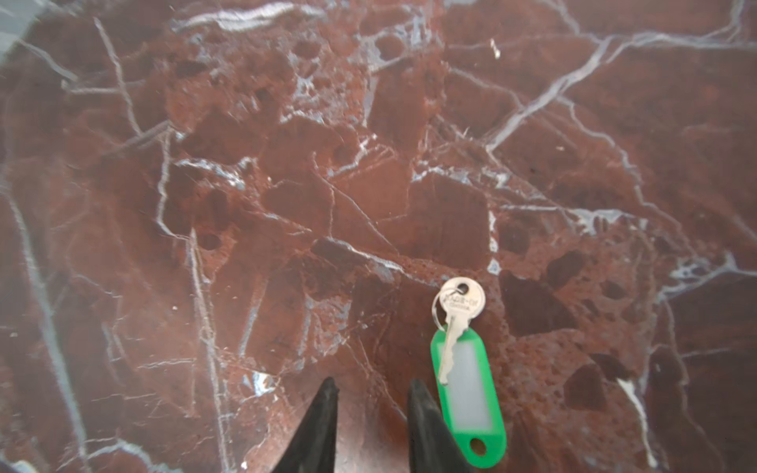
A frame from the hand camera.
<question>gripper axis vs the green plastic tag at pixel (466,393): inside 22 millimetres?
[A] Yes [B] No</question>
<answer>[B] No</answer>
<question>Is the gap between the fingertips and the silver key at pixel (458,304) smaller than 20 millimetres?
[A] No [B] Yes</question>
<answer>[A] No</answer>
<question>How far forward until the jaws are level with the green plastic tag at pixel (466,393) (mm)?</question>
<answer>6 millimetres</answer>
